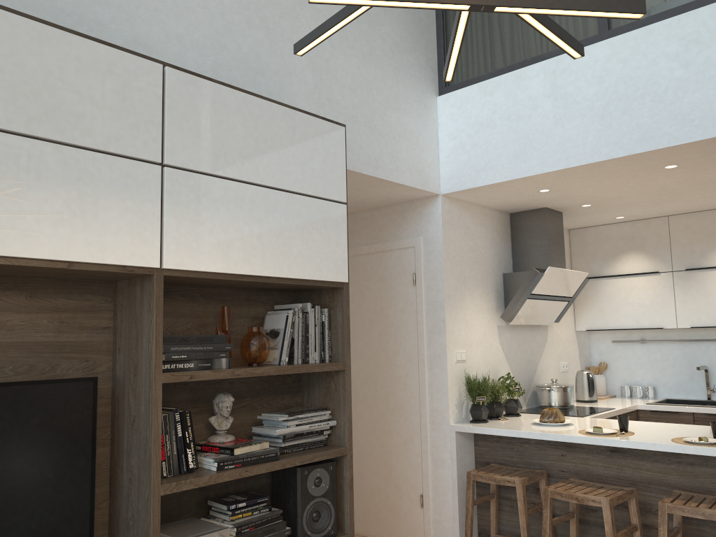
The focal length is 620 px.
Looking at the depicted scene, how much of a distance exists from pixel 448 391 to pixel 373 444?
31.1 inches

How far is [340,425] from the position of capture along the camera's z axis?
2947 mm

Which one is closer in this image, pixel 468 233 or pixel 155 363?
pixel 155 363

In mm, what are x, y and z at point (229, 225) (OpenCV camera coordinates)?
(-518, -174, 2505)

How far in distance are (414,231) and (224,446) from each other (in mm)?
2319

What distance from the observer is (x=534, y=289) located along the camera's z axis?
457cm

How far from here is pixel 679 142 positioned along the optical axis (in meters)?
3.26

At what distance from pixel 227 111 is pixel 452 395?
247 centimetres

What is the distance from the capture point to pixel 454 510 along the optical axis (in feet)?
13.2

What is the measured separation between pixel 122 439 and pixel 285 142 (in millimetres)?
1406

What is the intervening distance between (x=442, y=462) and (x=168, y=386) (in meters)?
2.17

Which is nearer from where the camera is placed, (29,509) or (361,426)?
(29,509)

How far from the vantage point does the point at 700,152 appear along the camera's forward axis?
3415mm

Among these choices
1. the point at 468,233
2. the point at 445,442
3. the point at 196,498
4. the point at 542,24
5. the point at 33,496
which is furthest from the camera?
the point at 468,233

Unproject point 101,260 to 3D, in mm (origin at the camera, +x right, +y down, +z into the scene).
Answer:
(-867, -27, 2099)

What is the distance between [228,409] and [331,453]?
53 centimetres

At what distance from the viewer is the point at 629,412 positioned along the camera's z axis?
487 cm

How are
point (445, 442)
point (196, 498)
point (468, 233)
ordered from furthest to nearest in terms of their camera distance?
1. point (468, 233)
2. point (445, 442)
3. point (196, 498)

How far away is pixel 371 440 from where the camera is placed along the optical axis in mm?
4534

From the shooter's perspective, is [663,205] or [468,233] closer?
[468,233]

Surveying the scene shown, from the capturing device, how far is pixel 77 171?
2066 mm

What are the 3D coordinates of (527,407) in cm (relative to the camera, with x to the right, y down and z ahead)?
(134, 110, 489)

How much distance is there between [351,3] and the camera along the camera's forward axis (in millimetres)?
1056
